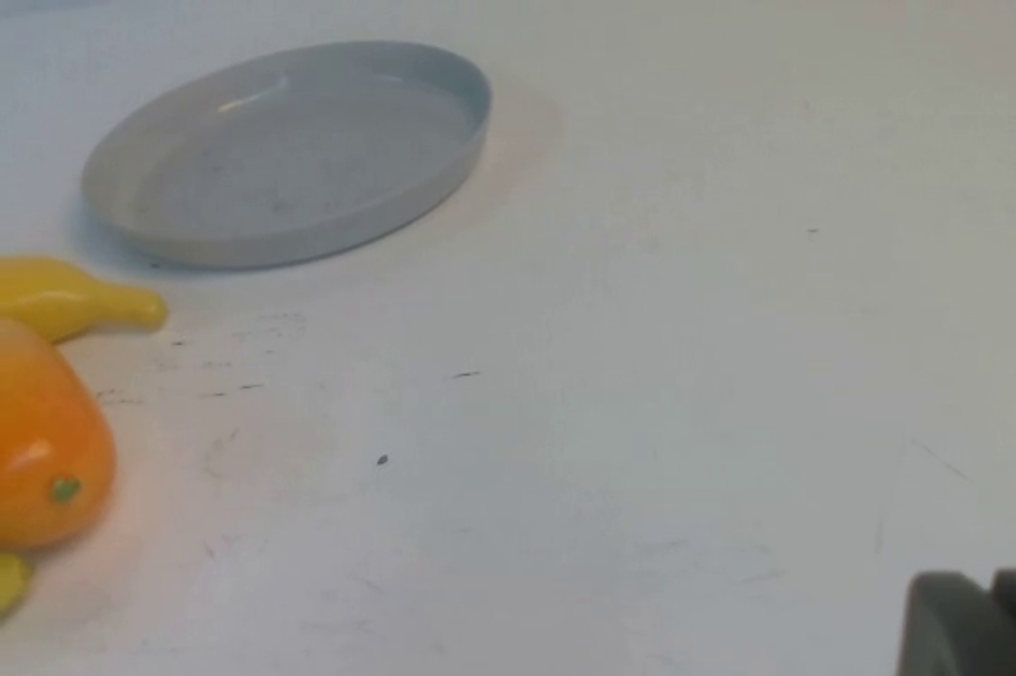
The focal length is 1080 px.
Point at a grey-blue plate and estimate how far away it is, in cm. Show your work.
Position in the image: (290, 151)
Edges: (85, 201), (489, 114)
Span in pixels = √((489 - 85)² + (201 - 114)²) = 413 px
Actual span ≈ 17.6 cm
Depth = focal length · actual span / span in pixels = 1080 · 17.6 / 413 = 46.0 cm
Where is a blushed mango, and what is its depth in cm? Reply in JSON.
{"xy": [45, 459], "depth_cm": 29.5}
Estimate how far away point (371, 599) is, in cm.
29.6
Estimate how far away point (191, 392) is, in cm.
37.2
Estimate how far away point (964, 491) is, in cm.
30.5
